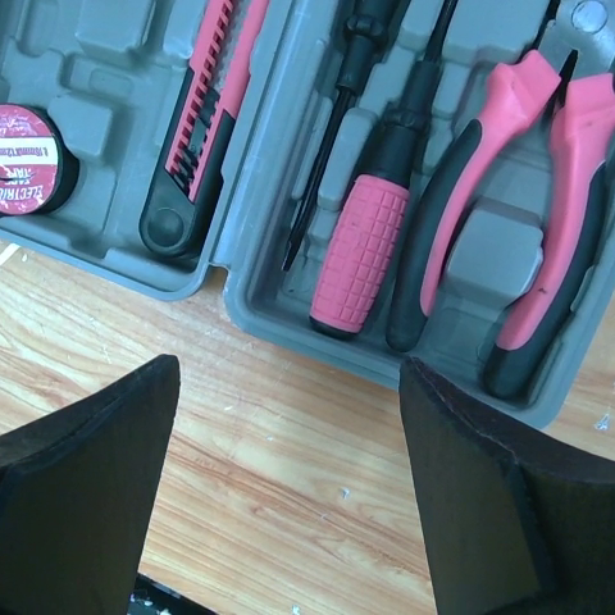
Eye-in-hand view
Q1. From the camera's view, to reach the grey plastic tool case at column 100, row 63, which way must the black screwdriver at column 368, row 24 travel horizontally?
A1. Left

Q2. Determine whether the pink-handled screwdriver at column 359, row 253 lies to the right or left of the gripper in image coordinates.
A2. Right

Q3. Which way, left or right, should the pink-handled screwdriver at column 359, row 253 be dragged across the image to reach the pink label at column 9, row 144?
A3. Left

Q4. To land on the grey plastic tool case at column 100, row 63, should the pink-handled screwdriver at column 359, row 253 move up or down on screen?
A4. Up

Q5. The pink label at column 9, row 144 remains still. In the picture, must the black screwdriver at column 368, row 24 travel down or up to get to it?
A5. Down

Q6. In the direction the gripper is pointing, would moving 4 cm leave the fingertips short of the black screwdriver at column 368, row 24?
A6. Yes

